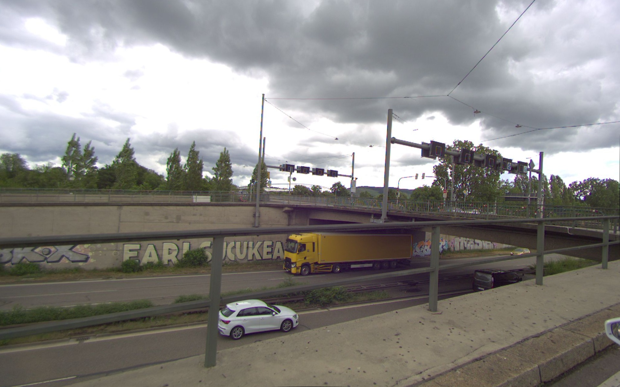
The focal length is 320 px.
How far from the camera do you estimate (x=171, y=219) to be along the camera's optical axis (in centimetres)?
3105

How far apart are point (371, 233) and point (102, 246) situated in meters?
26.5

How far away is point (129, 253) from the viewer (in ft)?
96.0

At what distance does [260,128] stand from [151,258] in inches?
657

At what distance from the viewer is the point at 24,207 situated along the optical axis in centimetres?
2561

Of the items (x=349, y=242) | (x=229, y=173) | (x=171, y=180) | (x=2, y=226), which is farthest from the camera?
(x=229, y=173)

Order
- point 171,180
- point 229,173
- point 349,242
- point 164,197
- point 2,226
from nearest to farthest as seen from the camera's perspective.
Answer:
point 2,226, point 349,242, point 164,197, point 171,180, point 229,173

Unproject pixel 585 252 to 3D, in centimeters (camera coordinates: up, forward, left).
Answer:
(-268, 1558, -1340)

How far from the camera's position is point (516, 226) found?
17.9 m

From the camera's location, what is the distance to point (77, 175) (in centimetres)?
3578

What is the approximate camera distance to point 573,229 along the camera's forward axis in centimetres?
1461

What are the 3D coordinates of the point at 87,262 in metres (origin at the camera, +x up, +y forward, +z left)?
(-5.54, 27.71, 19.57)

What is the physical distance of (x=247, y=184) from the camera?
155 ft

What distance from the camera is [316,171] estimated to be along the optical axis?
2341 inches

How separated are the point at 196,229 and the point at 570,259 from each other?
48083mm

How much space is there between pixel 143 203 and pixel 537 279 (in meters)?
40.3

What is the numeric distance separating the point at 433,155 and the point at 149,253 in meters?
27.8

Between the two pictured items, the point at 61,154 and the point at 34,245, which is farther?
the point at 61,154

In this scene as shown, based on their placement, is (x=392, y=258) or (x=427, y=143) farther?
(x=392, y=258)

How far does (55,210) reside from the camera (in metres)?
26.5

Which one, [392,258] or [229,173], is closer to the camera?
[392,258]

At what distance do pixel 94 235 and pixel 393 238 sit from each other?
3044 centimetres

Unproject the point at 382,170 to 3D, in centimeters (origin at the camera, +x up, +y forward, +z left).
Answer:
(192, 2510, -555)
